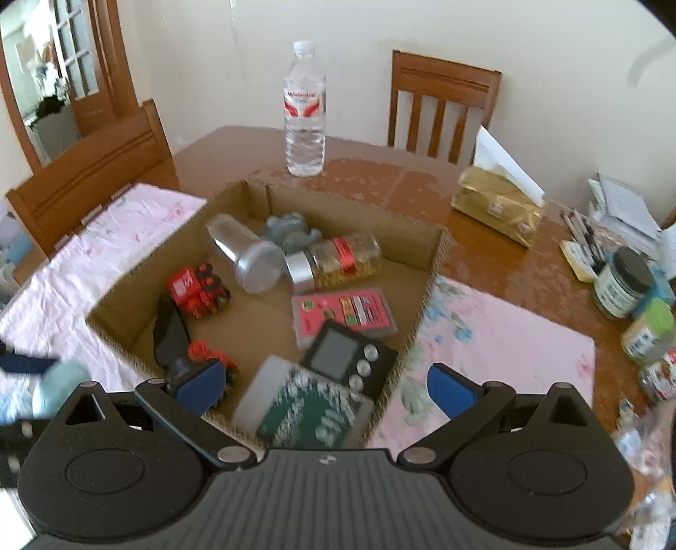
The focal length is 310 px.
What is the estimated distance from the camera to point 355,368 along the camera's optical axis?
0.239 m

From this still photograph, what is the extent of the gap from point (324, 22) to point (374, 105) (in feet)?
1.334

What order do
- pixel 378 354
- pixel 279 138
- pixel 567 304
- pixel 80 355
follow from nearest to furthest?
pixel 378 354, pixel 80 355, pixel 567 304, pixel 279 138

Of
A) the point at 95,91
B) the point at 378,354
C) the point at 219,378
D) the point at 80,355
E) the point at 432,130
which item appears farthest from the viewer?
the point at 95,91

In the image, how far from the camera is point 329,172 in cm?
49.4

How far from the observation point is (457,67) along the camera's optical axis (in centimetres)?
79.3

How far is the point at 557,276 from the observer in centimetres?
34.2

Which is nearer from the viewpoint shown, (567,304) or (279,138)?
(567,304)

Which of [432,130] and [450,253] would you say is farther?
[432,130]

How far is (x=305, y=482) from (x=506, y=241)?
0.434 metres

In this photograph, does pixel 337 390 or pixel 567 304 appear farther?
pixel 567 304

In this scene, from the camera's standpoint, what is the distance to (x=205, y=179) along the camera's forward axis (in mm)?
503

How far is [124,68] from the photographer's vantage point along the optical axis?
1.243 m

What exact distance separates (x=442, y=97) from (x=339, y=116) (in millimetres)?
453

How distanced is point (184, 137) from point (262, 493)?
6.654ft

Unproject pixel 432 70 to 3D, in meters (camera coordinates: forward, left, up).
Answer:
(0.836, -0.357, 0.748)

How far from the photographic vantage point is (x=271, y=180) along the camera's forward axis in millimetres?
486

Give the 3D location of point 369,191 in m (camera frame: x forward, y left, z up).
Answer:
(0.457, -0.063, 0.149)

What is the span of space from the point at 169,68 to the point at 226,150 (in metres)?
1.341

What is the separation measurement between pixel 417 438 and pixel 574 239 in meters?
0.412

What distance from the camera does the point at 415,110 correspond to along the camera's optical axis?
3.170ft

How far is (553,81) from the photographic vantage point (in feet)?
2.214

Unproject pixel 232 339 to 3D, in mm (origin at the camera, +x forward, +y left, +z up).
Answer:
(279, 88, -46)
